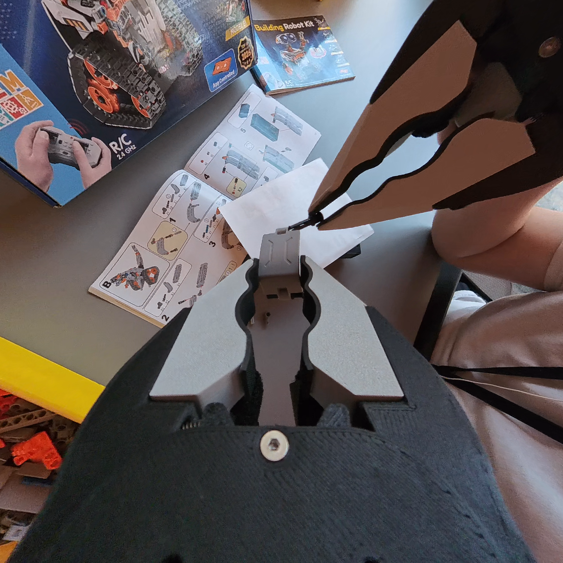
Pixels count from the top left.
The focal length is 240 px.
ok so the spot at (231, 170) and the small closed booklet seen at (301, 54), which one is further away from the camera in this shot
Between the spot at (231, 170) and the small closed booklet seen at (301, 54), the greater distance from the camera belongs to the small closed booklet seen at (301, 54).
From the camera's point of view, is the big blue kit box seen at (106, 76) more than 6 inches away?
yes
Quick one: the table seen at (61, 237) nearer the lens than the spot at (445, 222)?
yes
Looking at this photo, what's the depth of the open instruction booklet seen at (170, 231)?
The open instruction booklet seen at (170, 231) appears at a camera distance of 10.9 inches.
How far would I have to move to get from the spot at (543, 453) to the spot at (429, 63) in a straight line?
The Euclidean distance from the spot at (543, 453) to the spot at (429, 63) measures 14.0 inches.
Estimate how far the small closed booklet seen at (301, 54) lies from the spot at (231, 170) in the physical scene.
In the real scene, the spot at (231, 170) and the small closed booklet seen at (301, 54) are separated by 10.2 inches, point to point.
